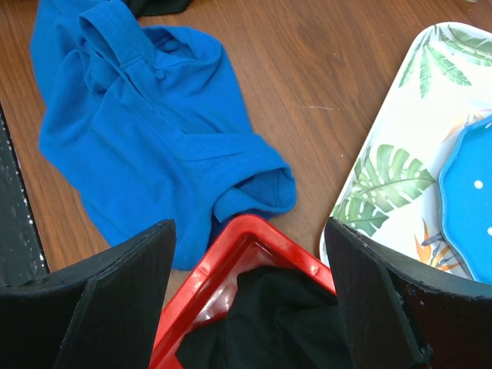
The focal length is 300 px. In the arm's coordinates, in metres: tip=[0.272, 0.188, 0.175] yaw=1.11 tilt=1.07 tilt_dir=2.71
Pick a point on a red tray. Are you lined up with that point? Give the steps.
Red tray: pixel (254, 249)
Spot straight below the gripper: (257, 234)
Gap right in the picture: about -0.007 m
Gap up in the picture: about -0.011 m
Picture right, in the arm's axes = (cos(yaw), sin(yaw)) = (cos(1.11), sin(1.11)) = (0.445, 0.896)
Picture up, in the arm's axes = (-sin(yaw), cos(yaw)) = (-0.896, 0.445)
Move = gap right * picture right + gap up * picture up = -0.007 * (0.445, 0.896) + (-0.011) * (-0.896, 0.445) = (0.007, -0.011) m
Goal = tip + move = (0.272, 0.188) + (0.007, -0.011) = (0.279, 0.177) m
Distance to move = sqrt(0.007^2 + (-0.011)^2) = 0.013 m
Lined up (within 0.02 m)? 0.013 < 0.02, so yes
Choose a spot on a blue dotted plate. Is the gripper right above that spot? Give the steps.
Blue dotted plate: pixel (465, 177)
Spot straight below the gripper: (257, 234)
Gap right in the picture: about 0.198 m
Gap up in the picture: about 0.056 m
Picture right, in the arm's axes = (cos(yaw), sin(yaw)) = (cos(1.11), sin(1.11)) = (0.445, 0.896)
Picture up, in the arm's axes = (-sin(yaw), cos(yaw)) = (-0.896, 0.445)
Move = gap right * picture right + gap up * picture up = 0.198 * (0.445, 0.896) + 0.056 * (-0.896, 0.445) = (0.038, 0.202) m
Goal = tip + move = (0.272, 0.188) + (0.038, 0.202) = (0.310, 0.390) m
Distance to move = sqrt(0.038^2 + 0.202^2) = 0.206 m
Lined up (within 0.02 m)? 0.206 >= 0.02, so no
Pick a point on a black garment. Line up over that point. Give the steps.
Black garment: pixel (282, 323)
Spot straight below the gripper: (257, 234)
Gap right in the picture: about 0.019 m
Gap up in the picture: about -0.070 m
Picture right, in the arm's axes = (cos(yaw), sin(yaw)) = (cos(1.11), sin(1.11)) = (0.445, 0.896)
Picture up, in the arm's axes = (-sin(yaw), cos(yaw)) = (-0.896, 0.445)
Move = gap right * picture right + gap up * picture up = 0.019 * (0.445, 0.896) + (-0.070) * (-0.896, 0.445) = (0.071, -0.014) m
Goal = tip + move = (0.272, 0.188) + (0.071, -0.014) = (0.343, 0.174) m
Distance to move = sqrt(0.071^2 + (-0.014)^2) = 0.072 m
Lined up already (within 0.02 m)? 0.072 >= 0.02, so no
